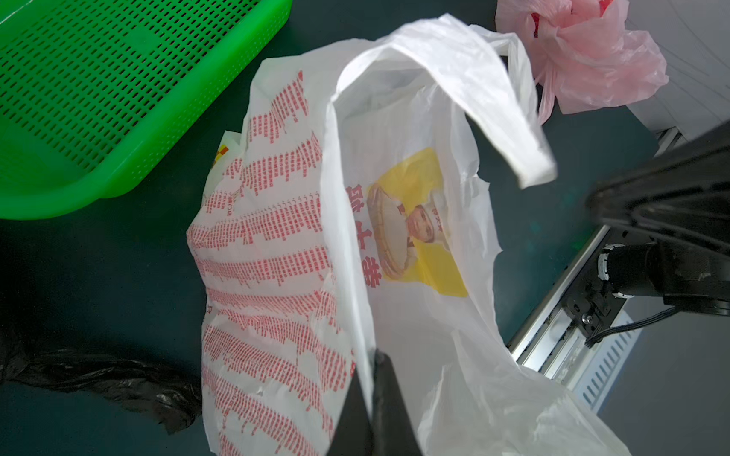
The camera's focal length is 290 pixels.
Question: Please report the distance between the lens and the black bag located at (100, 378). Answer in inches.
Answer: about 9.7 inches

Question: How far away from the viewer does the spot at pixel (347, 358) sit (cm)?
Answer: about 9.1 centimetres

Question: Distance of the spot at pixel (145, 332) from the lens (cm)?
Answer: about 28.2 centimetres

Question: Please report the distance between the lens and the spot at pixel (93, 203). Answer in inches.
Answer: about 11.3 inches

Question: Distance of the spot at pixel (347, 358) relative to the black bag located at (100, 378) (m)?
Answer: about 0.270 metres

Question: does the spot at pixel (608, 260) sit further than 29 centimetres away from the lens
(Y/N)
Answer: Y

